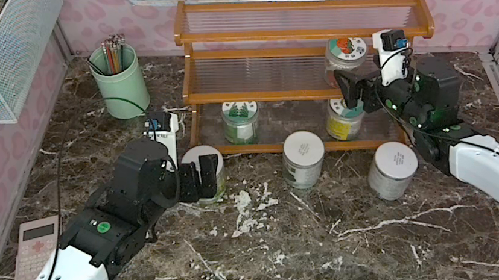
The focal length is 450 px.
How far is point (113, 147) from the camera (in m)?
1.047
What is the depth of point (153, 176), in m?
0.588
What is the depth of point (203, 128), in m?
1.073
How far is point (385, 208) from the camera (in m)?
0.941
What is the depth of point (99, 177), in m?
0.998
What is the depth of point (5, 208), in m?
0.993
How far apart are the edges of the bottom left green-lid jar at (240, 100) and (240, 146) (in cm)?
10.6
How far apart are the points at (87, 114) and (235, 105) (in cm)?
39.0
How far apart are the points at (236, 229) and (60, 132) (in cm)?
49.6
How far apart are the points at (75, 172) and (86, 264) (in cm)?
54.0
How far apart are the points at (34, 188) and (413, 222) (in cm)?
80.8
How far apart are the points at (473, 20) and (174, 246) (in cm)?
93.8
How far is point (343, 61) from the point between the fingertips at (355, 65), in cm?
2.8
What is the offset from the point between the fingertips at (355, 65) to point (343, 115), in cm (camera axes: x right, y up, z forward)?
-0.6, -10.2, 9.6
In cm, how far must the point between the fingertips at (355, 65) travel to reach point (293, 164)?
23.2
